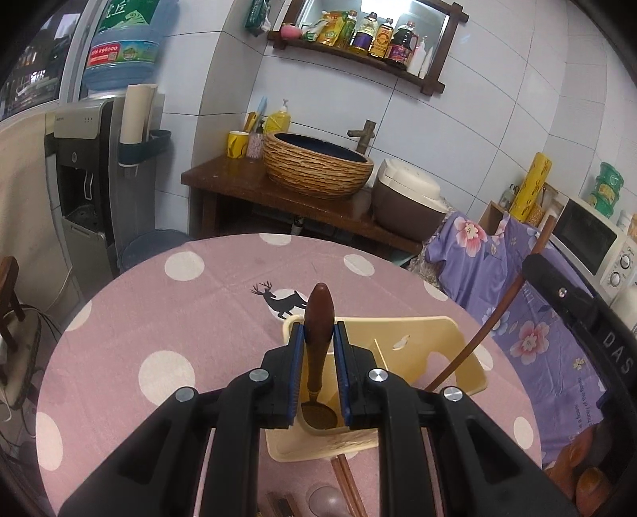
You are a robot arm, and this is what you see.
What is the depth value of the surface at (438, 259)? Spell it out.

Six hundred ninety-seven millimetres.

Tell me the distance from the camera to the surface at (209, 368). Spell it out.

Two hundred forty-two millimetres.

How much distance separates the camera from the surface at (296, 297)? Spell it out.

Three hundred seventy-seven millimetres.

